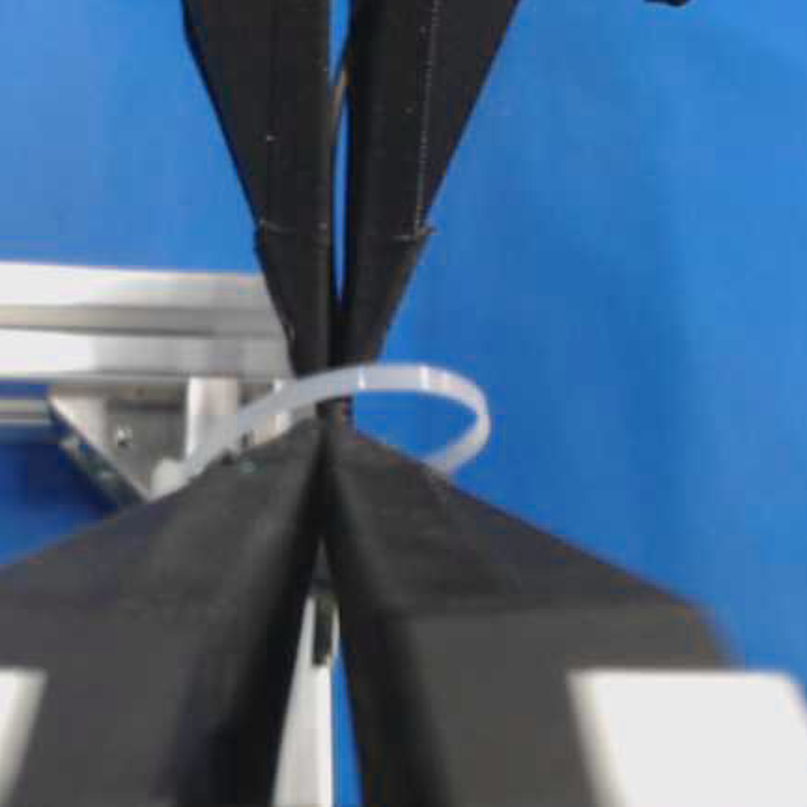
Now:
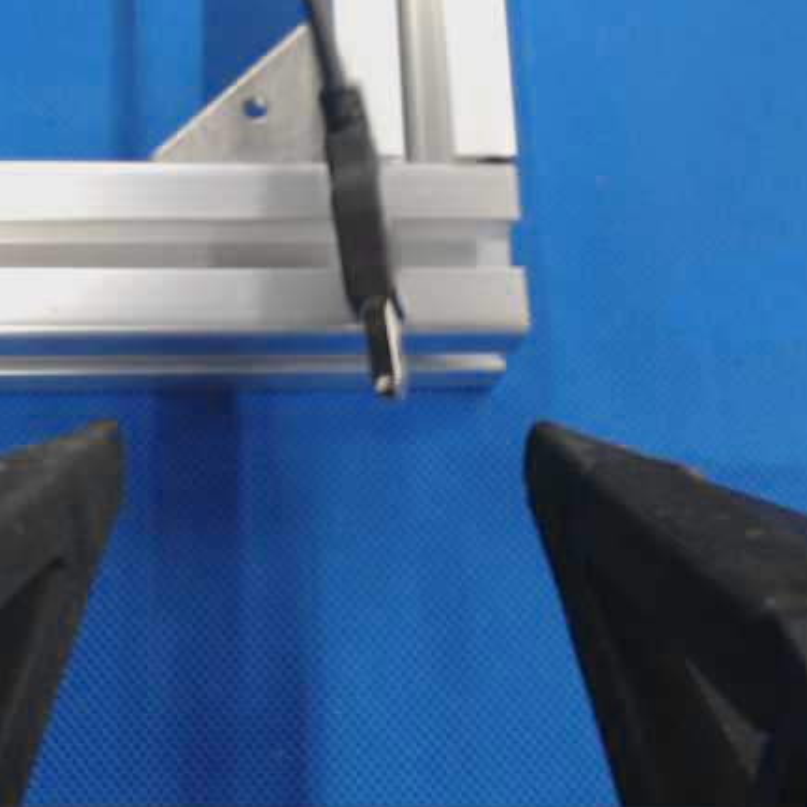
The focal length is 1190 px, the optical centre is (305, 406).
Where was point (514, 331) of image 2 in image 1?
out of view
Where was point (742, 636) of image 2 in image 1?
on the gripper
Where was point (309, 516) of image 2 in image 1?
out of view
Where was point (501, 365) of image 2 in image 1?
out of view
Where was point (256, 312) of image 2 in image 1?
out of view
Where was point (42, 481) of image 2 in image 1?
on the gripper
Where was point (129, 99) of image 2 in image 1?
out of view
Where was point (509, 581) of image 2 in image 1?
out of view
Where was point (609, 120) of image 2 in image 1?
out of view
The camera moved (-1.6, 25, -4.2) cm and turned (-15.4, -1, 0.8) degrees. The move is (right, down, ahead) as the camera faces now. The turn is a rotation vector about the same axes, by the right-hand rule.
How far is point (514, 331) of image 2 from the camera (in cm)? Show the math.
In image 1: out of view, so can't triangulate
Estimated depth ≈ 19.3 cm
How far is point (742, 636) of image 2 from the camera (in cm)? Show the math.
In image 1: it moves with the camera, so can't triangulate
Estimated depth ≈ 8.9 cm
